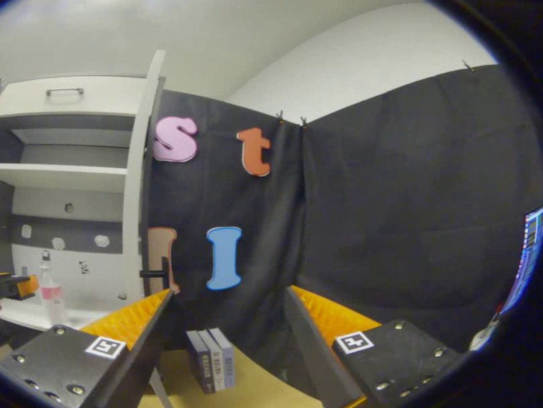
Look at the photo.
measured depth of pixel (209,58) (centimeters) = 138
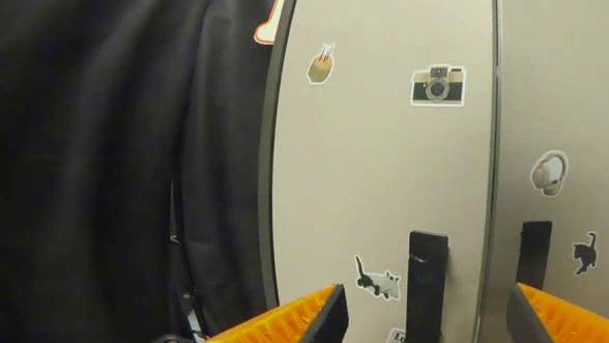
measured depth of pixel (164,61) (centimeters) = 72
